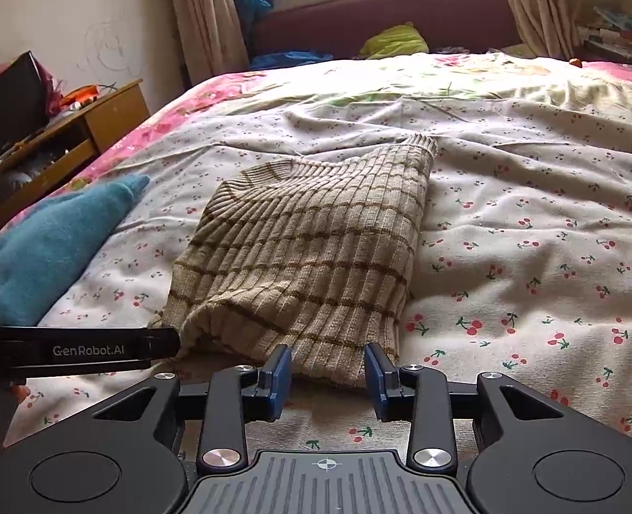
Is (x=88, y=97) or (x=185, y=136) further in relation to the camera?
(x=88, y=97)

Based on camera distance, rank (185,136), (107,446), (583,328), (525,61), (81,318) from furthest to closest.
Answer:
(525,61) > (185,136) > (81,318) > (583,328) > (107,446)

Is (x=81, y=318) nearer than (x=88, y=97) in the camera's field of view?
Yes

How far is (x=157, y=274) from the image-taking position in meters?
0.357

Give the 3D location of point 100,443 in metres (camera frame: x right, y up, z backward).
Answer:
(-0.042, -0.035, -0.054)

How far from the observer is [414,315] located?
249mm

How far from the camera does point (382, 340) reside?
207 millimetres

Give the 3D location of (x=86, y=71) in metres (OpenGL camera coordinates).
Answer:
(-1.356, 1.089, -1.592)

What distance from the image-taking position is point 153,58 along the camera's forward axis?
2.036m

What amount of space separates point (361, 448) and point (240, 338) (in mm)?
98

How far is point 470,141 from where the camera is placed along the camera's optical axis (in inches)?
16.38

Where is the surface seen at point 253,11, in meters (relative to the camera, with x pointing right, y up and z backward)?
(-0.439, 1.677, -2.024)

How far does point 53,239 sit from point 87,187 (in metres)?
0.313

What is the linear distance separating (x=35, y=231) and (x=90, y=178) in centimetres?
42.2

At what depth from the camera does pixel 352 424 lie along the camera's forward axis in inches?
7.07

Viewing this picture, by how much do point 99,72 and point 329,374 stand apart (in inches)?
90.98

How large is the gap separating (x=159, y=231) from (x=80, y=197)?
0.569 feet

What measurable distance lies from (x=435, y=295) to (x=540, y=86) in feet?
1.985

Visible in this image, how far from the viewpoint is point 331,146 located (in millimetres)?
509

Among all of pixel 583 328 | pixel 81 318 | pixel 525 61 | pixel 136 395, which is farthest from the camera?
pixel 525 61

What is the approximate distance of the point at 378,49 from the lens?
1785 millimetres

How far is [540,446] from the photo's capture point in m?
0.051

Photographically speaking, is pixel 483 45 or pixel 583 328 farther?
pixel 483 45
